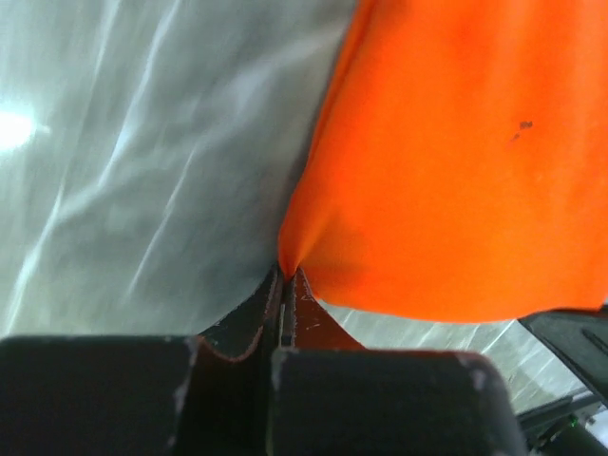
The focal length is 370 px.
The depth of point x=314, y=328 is 3.4 in.
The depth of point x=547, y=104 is 6.0 in.
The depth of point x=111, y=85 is 3.8 in.
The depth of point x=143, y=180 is 4.4 in.
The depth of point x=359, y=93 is 4.9 in.
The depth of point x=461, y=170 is 6.0 in.
